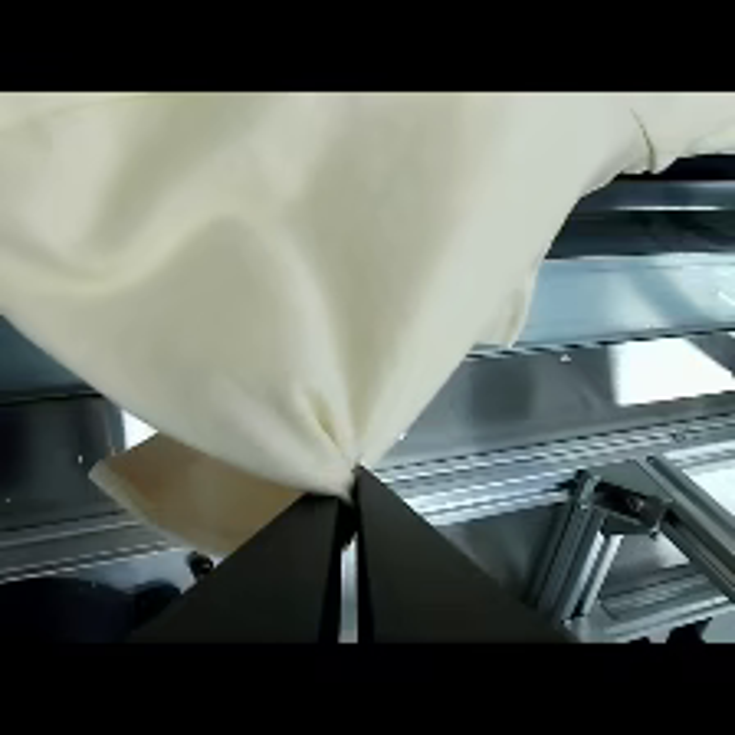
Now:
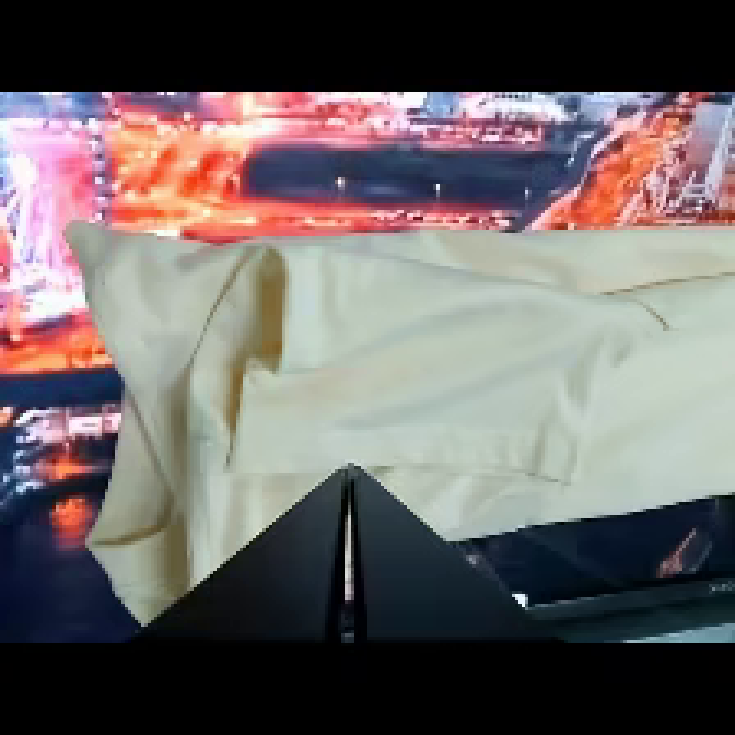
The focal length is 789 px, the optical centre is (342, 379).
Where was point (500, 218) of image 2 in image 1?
out of view
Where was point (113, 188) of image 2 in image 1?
out of view
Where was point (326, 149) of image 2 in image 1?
out of view
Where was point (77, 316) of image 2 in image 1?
out of view
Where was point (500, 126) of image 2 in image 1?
out of view
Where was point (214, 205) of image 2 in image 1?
out of view
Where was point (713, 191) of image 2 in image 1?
out of view
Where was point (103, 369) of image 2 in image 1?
out of view
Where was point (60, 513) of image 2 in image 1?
out of view
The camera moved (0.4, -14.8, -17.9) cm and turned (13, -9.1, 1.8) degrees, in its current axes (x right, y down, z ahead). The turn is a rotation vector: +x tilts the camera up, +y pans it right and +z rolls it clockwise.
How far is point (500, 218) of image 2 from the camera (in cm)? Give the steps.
Match in image 1: out of view, so can't triangulate
Depth ≈ 38.3 cm
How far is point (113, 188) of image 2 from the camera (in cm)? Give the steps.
Match in image 1: out of view, so can't triangulate
Depth ≈ 33.3 cm
